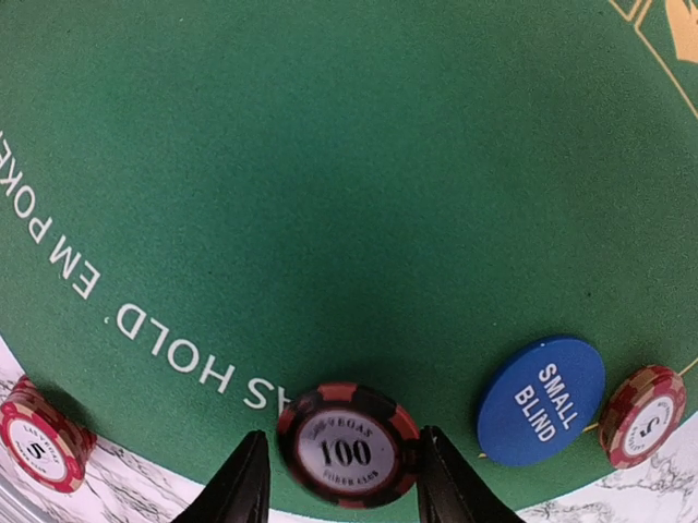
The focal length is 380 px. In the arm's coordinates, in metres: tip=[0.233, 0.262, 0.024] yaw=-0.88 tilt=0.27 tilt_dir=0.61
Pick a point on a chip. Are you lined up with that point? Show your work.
Chip: at (347, 449)
Spot straight below the gripper: (344, 448)
Offset right in the image ~ 0.001 m
Offset up in the image ~ 0.002 m
Image right, in the arm's axes = (cos(yaw), sin(yaw)) = (cos(-0.88), sin(-0.88)) = (0.637, -0.771)
Image up, in the arm's axes = (-sin(yaw), cos(yaw)) = (0.771, 0.637)
Move = offset right * image right + offset up * image up = 0.001 * (0.637, -0.771) + 0.002 * (0.771, 0.637) = (0.002, 0.001) m
Goal = tip + move = (0.233, 0.262) + (0.002, 0.001) = (0.235, 0.263) m
Length of the move = sqrt(0.002**2 + 0.001**2) = 0.002 m
Lined up (within 0.02 m)? 0.002 < 0.02, so yes
